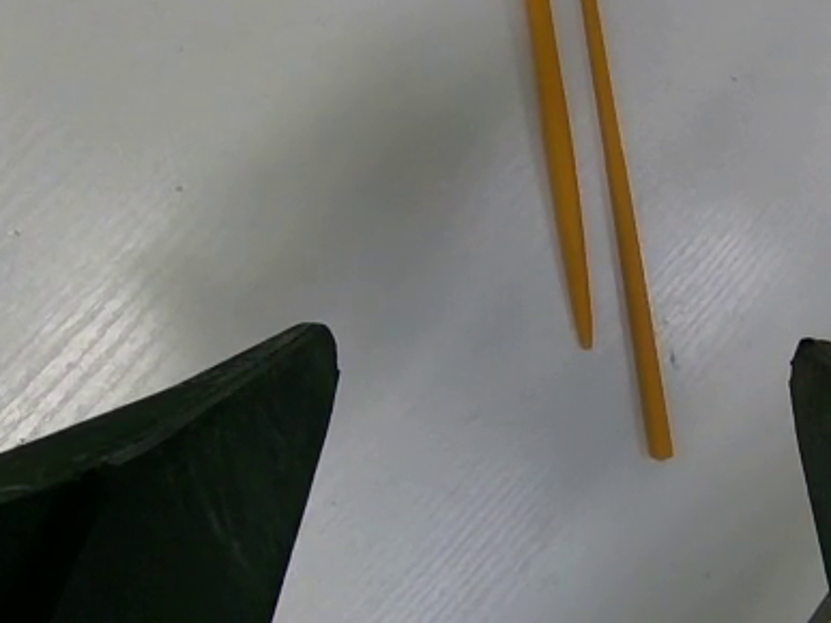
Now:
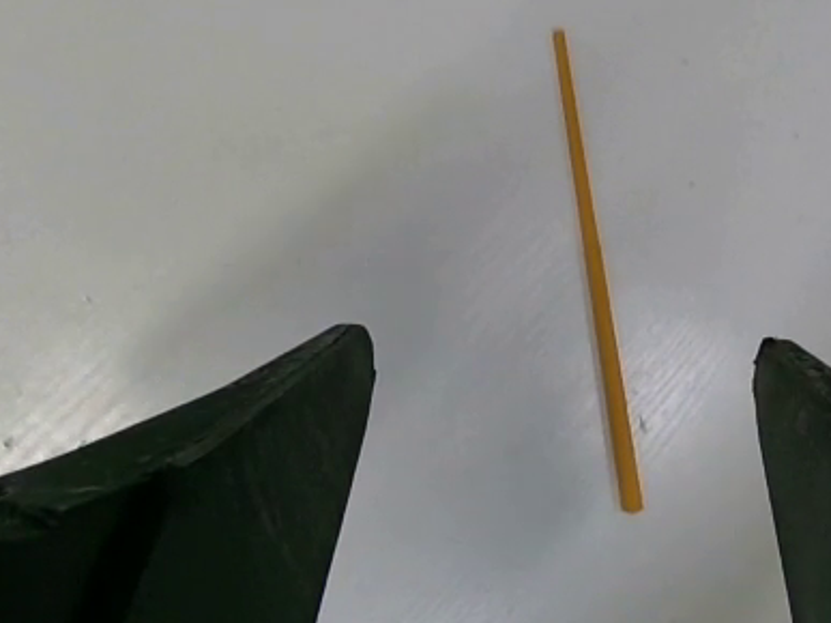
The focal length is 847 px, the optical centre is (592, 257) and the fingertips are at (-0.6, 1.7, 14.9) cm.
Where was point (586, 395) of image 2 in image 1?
[608, 328]
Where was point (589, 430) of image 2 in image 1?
[611, 367]
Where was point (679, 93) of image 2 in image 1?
out of view
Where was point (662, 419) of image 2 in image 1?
[697, 353]
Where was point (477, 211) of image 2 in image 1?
[479, 116]
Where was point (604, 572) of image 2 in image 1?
[629, 523]
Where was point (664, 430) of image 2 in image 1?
[699, 364]
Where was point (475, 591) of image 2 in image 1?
[483, 547]
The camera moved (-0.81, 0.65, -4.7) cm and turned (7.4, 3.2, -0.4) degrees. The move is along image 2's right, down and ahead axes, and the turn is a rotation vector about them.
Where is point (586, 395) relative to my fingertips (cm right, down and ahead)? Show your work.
In image 1: (608, 328)
Lens distortion: small
Without the rotation = (608, 328) rotated by (-7.4, -3.2, 0.4) degrees = (560, 440)
Parallax in y = 440 − 395 = 45 px
Pixels from centre = 440 − 257 = 183 px
Depth = (focal length × move down − pixels from centre × move ahead) / parallax = (847 × 0.65 − 183 × (-4.7)) / 45 = (550.55 − (-860.1)) / 45 = 1410.65 / 45 = 31.3 cm
Right of the camera = (x − centre x) × depth / focal length = (586 − 592) × 31.3 / 847 = -0.2 cm
Down from the camera = (y − centre y) × depth / focal length = (395 − 257) × 31.3 / 847 = 5.1 cm
From the fingertips = (right, down, depth) − fingertips = (-0.2, 5.1, 31.3) − (-0.6, 1.7, 14.9) = (0.4, 3.4, 16.4) cm
Between the fingers? no
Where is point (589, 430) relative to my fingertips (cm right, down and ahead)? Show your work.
In image 1: (611, 367)
Lens distortion: small
Without the rotation = (611, 367) rotated by (-7.4, -3.2, 0.4) degrees = (562, 481)
Parallax in y = 481 − 430 = 51 px
Pixels from centre = 481 − 257 = 224 px
Depth = (focal length × move down − pixels from centre × move ahead) / parallax = (847 × 0.65 − 224 × (-4.7)) / 51 = (550.55 − (-1052.8)) / 51 = 1603.35 / 51 = 31.4 cm
Right of the camera = (x − centre x) × depth / focal length = (589 − 592) × 31.4 / 847 = -0.1 cm
Down from the camera = (y − centre y) × depth / focal length = (430 − 257) × 31.4 / 847 = 6.4 cm
From the fingertips = (right, down, depth) − fingertips = (-0.1, 6.4, 31.4) − (-0.6, 1.7, 14.9) = (0.5, 4.7, 16.5) cm
Between the fingers? no
